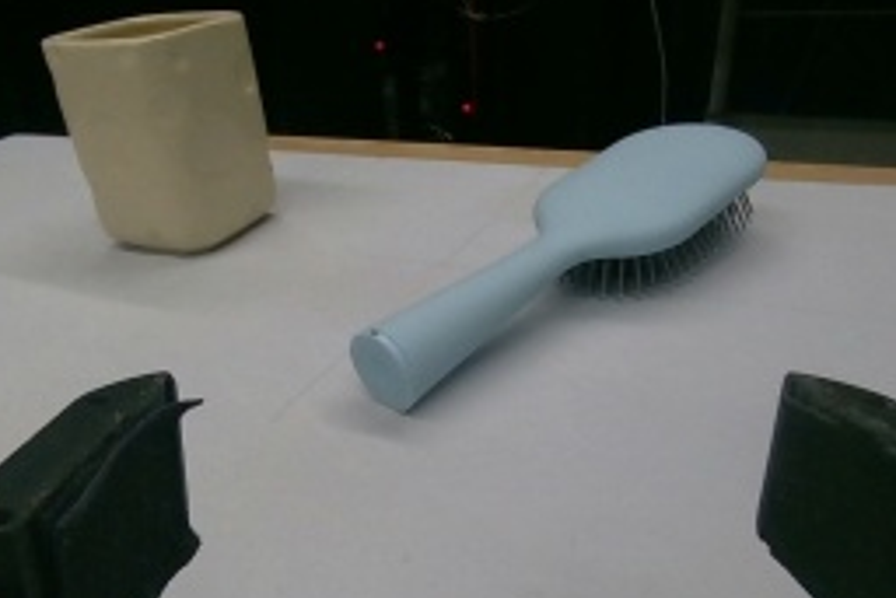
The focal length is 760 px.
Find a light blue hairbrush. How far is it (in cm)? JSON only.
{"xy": [638, 211], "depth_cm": 30.0}
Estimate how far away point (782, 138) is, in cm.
156.3
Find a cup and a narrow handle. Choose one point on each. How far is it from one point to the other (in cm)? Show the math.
Cup: at (152, 71), depth ≈ 34.8 cm
Narrow handle: at (411, 351), depth ≈ 24.8 cm
Offset across the image ≈ 18.0 cm
Depth offset = 34.8 - 24.8 = 10.0 cm
Total distance = √(offset across the image² + depth offset²) = √(18.0² + 10.0²) = 20.6 cm
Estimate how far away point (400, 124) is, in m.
1.975
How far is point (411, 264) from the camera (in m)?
0.366
